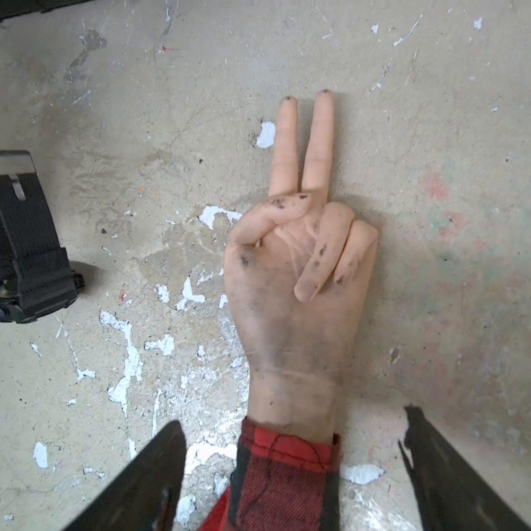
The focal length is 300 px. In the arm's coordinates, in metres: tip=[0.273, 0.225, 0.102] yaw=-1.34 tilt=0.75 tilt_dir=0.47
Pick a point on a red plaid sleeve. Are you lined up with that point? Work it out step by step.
Red plaid sleeve: pixel (281, 481)
Where the gripper would land, going straight down: (319, 407)
Gap right in the picture ≈ -0.015 m
Gap up in the picture ≈ -0.027 m
Picture right, in the arm's axes = (cos(yaw), sin(yaw)) = (cos(-1.34), sin(-1.34)) = (0.229, -0.973)
Picture up, in the arm's axes = (-sin(yaw), cos(yaw)) = (0.973, 0.229)
Move = gap right × picture right + gap up × picture up = -0.015 × (0.229, -0.973) + (-0.027) × (0.973, 0.229) = (-0.030, 0.008) m
New position = tip + move = (0.273, 0.225) + (-0.030, 0.008) = (0.243, 0.233) m
Length of the move = √((-0.030)² + 0.008²) = 0.031 m
Lined up (within 0.02 m)? 0.031 ≥ 0.02, so no
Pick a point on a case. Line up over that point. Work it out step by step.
Case: pixel (21, 297)
Where the gripper would land, going straight down: (319, 407)
Gap right in the picture ≈ -0.183 m
Gap up in the picture ≈ 0.053 m
Picture right, in the arm's axes = (cos(yaw), sin(yaw)) = (cos(-1.34), sin(-1.34)) = (0.229, -0.973)
Picture up, in the arm's axes = (-sin(yaw), cos(yaw)) = (0.973, 0.229)
Move = gap right × picture right + gap up × picture up = -0.183 × (0.229, -0.973) + 0.053 × (0.973, 0.229) = (0.010, 0.190) m
New position = tip + move = (0.273, 0.225) + (0.010, 0.190) = (0.283, 0.415) m
Length of the move = √(0.010² + 0.190²) = 0.190 m
Lined up before the move (within 0.02 m)? 0.190 ≥ 0.02, so no
